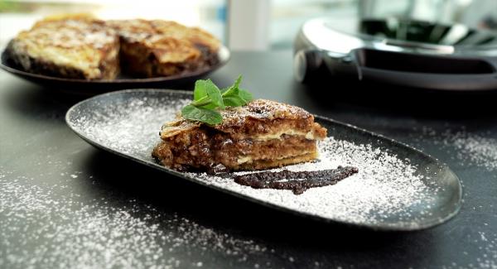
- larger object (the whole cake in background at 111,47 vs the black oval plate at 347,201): The black oval plate
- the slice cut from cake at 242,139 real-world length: 120 millimetres
